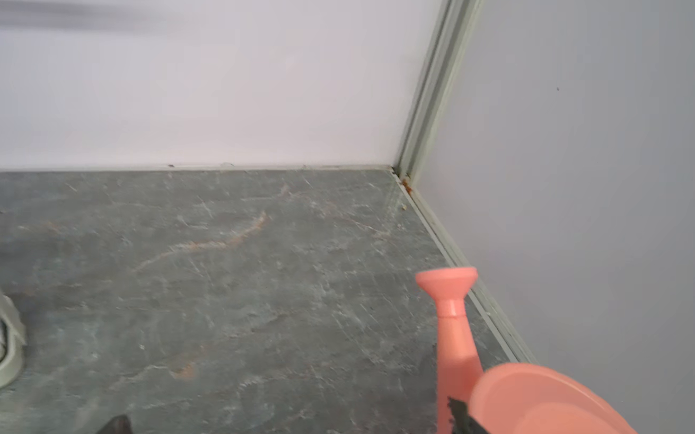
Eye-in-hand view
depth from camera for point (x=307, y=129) 54.6 centimetres
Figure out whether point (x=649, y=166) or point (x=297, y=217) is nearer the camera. Point (x=649, y=166)
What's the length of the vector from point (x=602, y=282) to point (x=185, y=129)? 51.4 centimetres
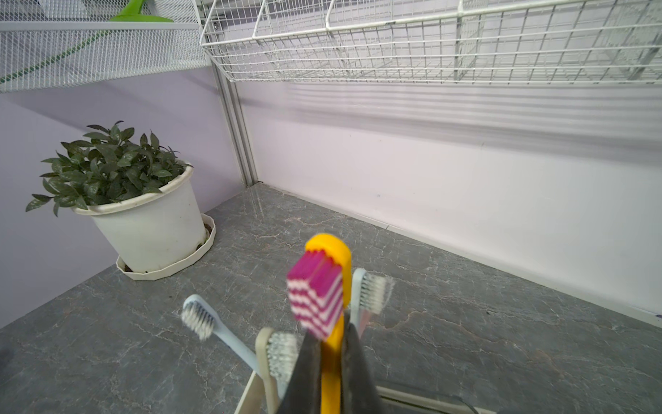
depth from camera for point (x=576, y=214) 30.6 centimetres
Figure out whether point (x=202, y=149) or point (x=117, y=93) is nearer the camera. Point (x=117, y=93)
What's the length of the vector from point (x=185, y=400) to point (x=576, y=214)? 49.8 centimetres
